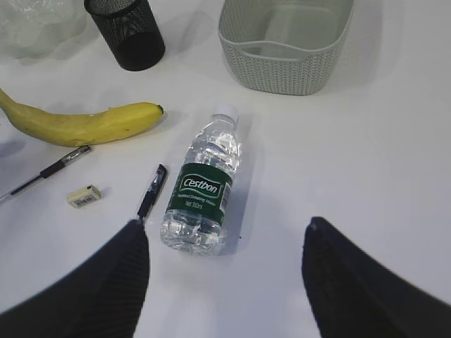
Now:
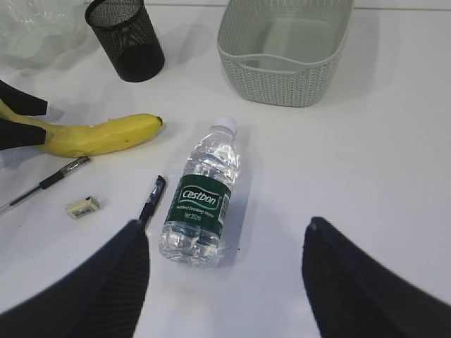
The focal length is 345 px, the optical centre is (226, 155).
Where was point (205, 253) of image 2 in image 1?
[206, 241]
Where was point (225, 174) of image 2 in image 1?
[227, 162]
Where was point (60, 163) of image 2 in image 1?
[61, 152]
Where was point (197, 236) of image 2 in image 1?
[198, 225]
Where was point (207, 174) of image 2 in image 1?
[208, 162]
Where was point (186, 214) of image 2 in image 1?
[187, 202]
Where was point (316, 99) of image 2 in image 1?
[318, 87]
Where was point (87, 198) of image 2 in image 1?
[88, 187]
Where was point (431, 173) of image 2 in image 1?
[434, 161]
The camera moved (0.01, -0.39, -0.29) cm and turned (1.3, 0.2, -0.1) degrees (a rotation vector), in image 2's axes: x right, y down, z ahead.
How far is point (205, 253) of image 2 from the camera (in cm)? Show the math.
Same point in image 1: (206, 241)
Lens distortion: small
Without the rotation = (206, 241) rotated by (-1.3, -0.2, 0.1) degrees = (205, 249)
Disparity in y = 249 - 253 = -4 px, too small to triangulate
Depth by eye ≈ 34.3 cm
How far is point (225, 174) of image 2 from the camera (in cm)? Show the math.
Same point in image 1: (227, 162)
Lens distortion: small
Without the rotation = (227, 162) rotated by (-1.3, -0.2, 0.1) degrees = (226, 170)
Disparity in y = 170 - 174 = -4 px, too small to triangulate
Depth by eye ≈ 37.7 cm
